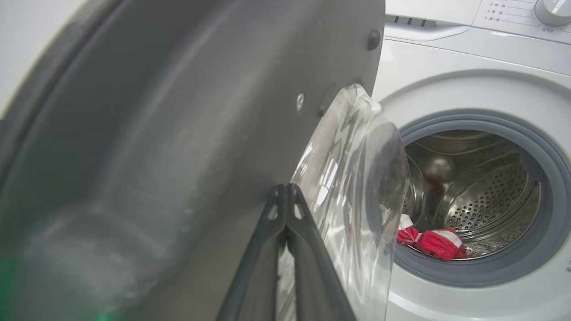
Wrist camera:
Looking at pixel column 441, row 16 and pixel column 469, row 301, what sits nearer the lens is pixel column 441, row 16.
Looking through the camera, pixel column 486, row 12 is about 31.5 cm away.
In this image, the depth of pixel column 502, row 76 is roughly 33.3 cm.
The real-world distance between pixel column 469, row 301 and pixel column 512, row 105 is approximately 37.4 cm.
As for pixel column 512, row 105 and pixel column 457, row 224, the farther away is pixel column 457, row 224.
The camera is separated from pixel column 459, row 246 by 47.4 cm.
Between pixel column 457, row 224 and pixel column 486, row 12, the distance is 63.7 cm.
